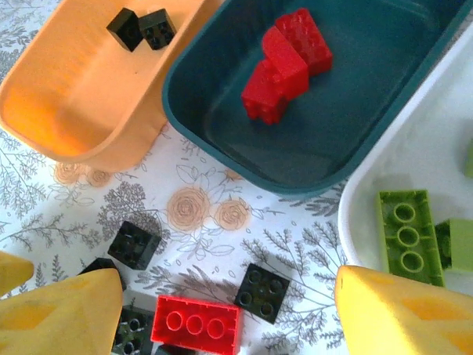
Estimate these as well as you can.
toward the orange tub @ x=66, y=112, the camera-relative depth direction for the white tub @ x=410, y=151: farther
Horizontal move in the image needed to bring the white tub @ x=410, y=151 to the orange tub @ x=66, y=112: left.
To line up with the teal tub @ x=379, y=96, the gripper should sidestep right.
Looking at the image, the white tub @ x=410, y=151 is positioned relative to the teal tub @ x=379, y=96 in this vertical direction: down.
